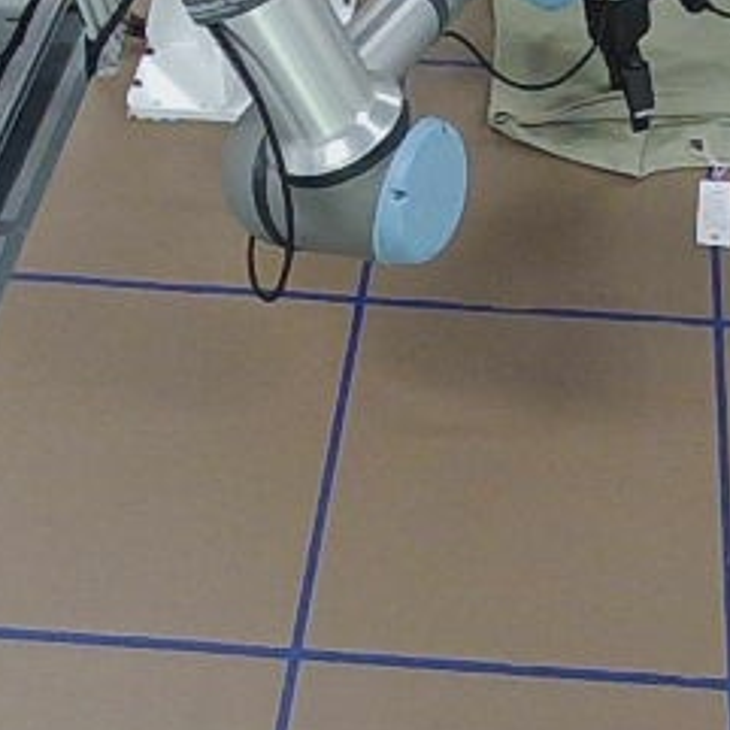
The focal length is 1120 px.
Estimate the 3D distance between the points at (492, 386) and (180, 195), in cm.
46.6
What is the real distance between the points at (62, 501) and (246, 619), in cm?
23.5
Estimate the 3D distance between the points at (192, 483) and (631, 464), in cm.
44.1
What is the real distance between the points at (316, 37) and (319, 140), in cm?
8.1
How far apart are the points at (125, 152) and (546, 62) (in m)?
0.55
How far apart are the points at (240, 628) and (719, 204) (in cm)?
72.5
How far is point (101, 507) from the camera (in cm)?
110.4
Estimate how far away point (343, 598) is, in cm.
105.1
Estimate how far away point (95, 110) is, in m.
1.42
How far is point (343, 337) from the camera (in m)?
1.22
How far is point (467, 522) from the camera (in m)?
1.10
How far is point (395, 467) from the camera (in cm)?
112.9
